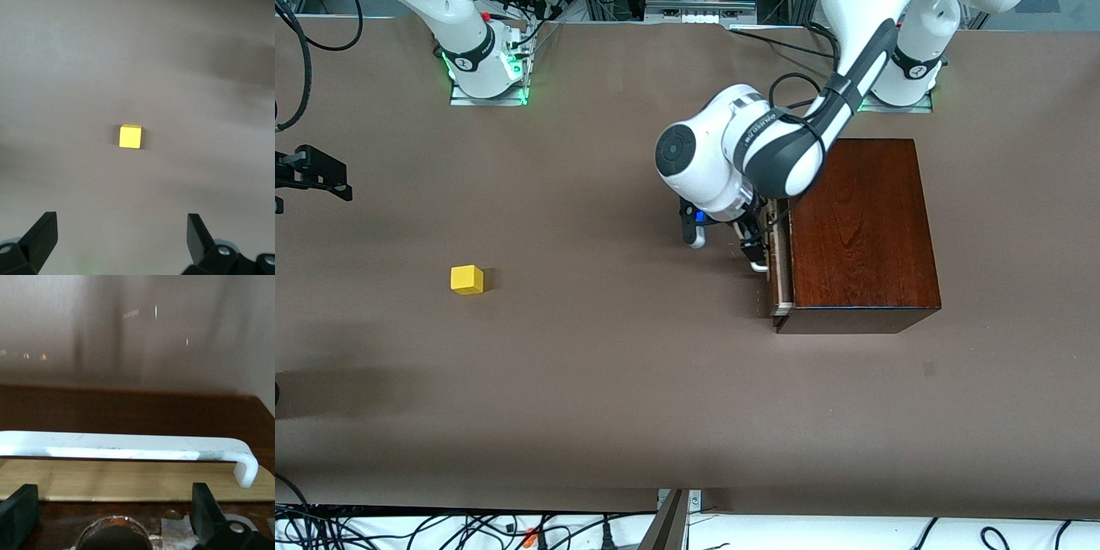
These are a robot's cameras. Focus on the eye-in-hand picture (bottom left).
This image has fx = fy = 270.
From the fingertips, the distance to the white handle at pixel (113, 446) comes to 0.032 m.
